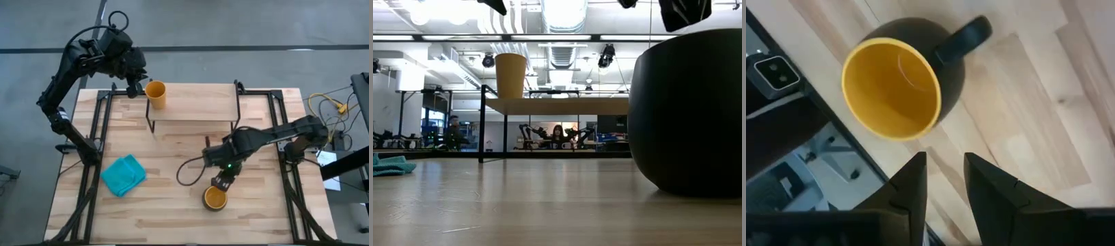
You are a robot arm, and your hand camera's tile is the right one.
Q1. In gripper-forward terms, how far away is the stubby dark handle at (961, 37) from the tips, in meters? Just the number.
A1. 0.076

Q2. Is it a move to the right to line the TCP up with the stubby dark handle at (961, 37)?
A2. yes

